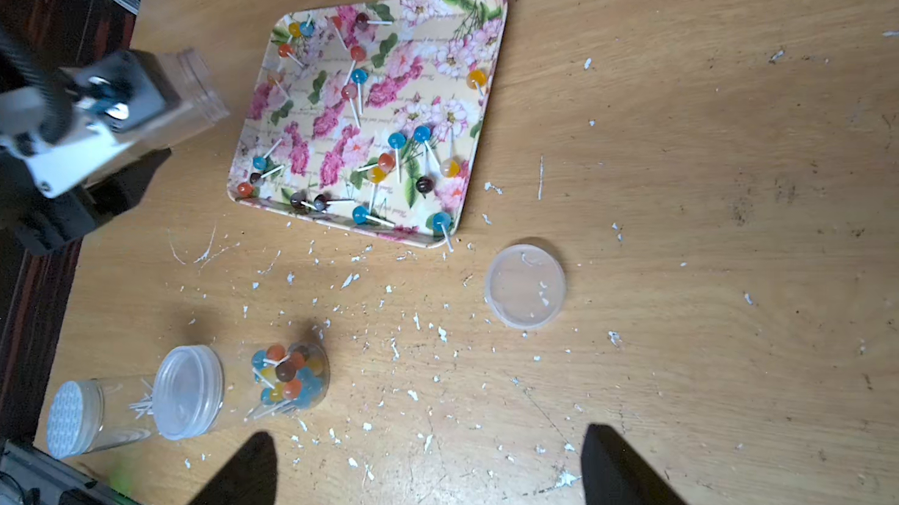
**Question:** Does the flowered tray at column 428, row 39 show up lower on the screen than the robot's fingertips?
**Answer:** no

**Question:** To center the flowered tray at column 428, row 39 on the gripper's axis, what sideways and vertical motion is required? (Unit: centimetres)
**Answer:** 0.3 cm to the right, 5.6 cm up

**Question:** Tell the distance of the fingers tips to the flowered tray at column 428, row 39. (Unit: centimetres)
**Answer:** approximately 35.2 cm

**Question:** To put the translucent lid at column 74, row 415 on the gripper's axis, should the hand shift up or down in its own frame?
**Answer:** down

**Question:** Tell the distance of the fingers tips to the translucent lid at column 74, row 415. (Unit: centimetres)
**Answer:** approximately 37.0 cm

